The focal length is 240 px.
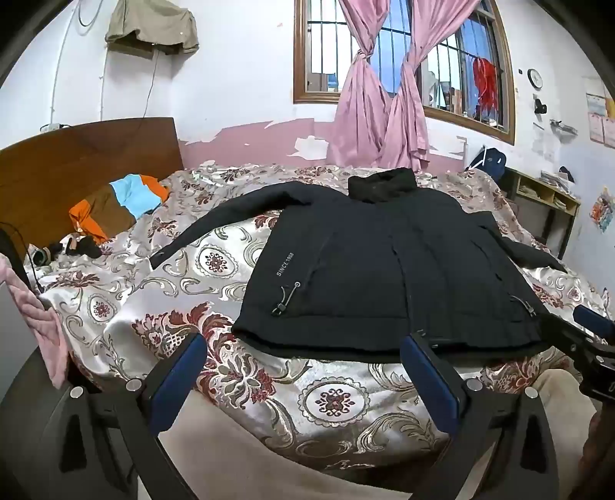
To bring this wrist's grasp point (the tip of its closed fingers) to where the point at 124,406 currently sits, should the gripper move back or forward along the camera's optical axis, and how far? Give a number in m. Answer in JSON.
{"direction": "back", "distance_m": 0.081}

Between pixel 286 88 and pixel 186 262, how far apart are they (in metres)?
1.41

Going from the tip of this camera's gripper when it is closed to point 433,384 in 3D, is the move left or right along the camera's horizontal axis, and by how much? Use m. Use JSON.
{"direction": "right", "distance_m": 0.049}

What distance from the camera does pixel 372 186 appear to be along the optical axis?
70.5 centimetres

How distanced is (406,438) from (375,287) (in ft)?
0.67

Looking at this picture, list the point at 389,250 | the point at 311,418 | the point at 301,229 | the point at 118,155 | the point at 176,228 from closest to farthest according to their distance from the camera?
the point at 311,418 → the point at 389,250 → the point at 301,229 → the point at 176,228 → the point at 118,155

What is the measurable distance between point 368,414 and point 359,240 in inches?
11.35

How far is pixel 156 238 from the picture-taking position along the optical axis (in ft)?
1.95

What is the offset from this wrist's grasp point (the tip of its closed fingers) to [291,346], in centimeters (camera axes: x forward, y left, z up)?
(13.3, 1.4, -5.6)

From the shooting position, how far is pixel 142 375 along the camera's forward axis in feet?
0.81

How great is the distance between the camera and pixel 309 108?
1.27 meters

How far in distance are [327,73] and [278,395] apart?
1.72 m

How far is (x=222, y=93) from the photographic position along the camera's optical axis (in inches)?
47.88

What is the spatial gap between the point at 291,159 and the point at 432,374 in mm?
1582

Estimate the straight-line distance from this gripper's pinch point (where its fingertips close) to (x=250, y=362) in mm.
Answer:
152

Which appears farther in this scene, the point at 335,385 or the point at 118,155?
the point at 118,155

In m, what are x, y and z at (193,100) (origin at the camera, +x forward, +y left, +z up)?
(1.224, 0.776, 1.178)

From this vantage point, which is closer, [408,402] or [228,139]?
[408,402]

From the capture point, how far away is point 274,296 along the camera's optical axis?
30.9cm

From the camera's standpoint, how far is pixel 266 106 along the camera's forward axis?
127.4cm

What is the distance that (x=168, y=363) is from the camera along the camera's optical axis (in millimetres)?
77

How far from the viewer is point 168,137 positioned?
1227 mm

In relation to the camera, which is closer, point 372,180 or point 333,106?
point 372,180

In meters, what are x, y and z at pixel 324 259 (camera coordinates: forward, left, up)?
(0.359, -0.032, 0.013)

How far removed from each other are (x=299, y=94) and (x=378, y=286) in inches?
57.83

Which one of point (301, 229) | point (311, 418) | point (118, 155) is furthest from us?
point (118, 155)

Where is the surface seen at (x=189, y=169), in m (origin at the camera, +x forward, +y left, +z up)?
(1.509, 0.845, 0.734)
